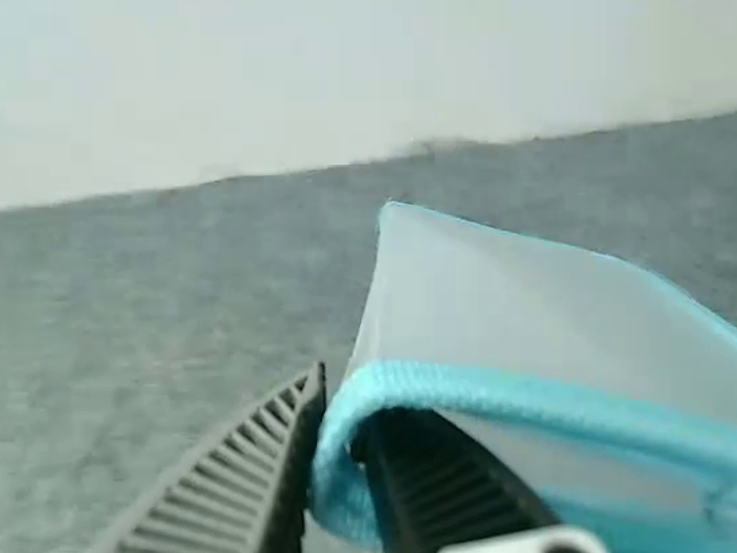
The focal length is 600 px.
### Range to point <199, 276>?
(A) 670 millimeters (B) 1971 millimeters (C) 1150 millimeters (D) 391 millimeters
(D) 391 millimeters

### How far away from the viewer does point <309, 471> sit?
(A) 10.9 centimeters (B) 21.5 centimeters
(A) 10.9 centimeters

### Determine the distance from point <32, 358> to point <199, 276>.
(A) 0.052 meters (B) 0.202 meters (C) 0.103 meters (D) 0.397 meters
(C) 0.103 meters

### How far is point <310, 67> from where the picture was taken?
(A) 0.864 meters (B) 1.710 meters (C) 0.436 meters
(C) 0.436 meters

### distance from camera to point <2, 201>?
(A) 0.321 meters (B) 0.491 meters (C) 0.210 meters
(B) 0.491 meters

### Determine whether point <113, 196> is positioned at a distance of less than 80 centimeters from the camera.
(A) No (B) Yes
(B) Yes

